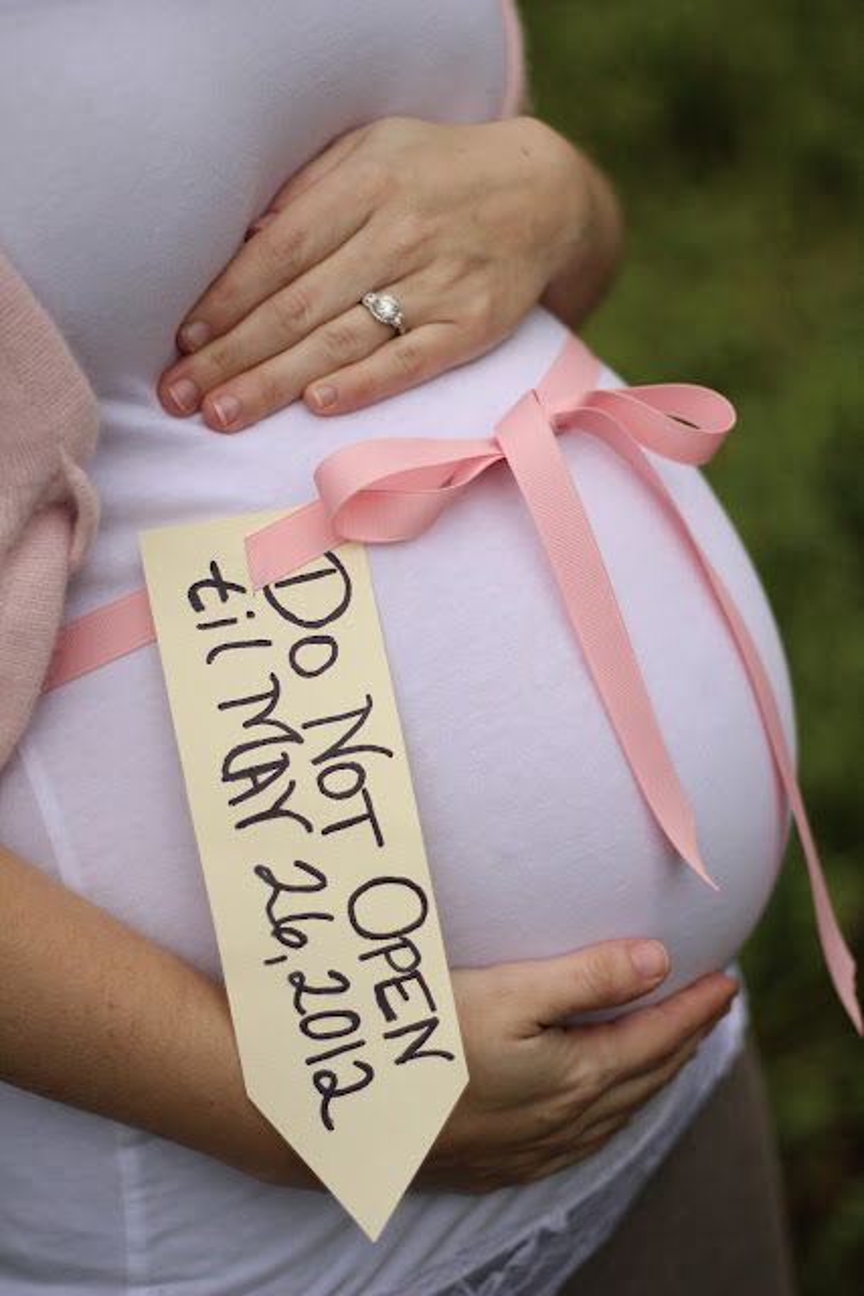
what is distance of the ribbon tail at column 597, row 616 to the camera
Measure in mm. 965 mm
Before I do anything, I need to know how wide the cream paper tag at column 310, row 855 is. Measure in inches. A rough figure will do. 3 in
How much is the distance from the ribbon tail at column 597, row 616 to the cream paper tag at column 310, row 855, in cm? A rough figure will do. 14 cm
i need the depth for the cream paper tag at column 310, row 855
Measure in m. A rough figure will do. 0.92 m
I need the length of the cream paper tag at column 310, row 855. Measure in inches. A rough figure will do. 10 in
